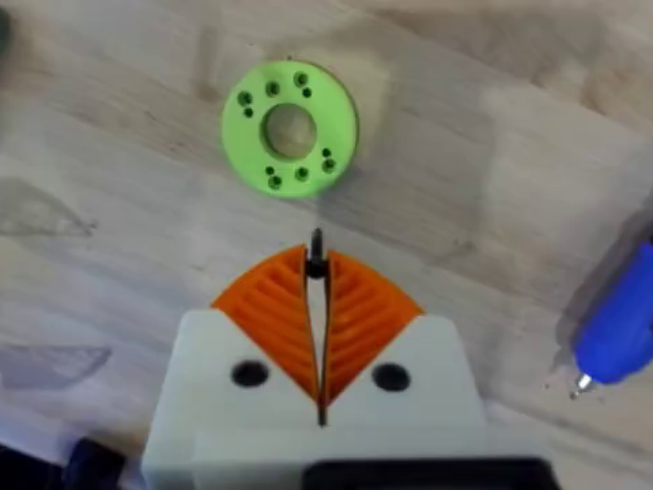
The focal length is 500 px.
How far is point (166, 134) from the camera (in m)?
0.352
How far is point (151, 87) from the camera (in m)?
0.341
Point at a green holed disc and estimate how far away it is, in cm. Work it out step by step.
Pixel: (283, 82)
Edges: (222, 129), (357, 129)
Size in the image = 357 − 222 = 135 px
Actual size ≈ 8.9 cm
Depth = focal length × actual size / size in the image = 500 × 8.9 / 135 = 33.0 cm
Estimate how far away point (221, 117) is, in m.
0.346
